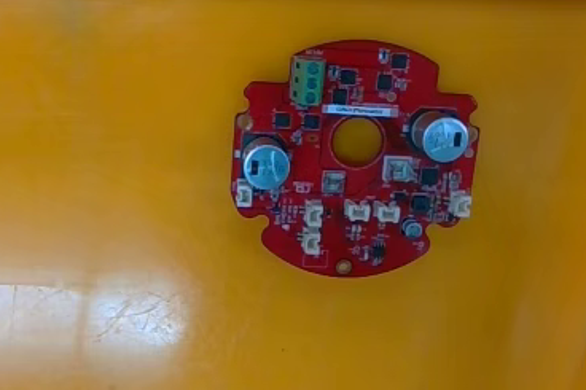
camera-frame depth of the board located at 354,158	23.4 centimetres
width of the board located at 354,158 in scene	9.0 centimetres
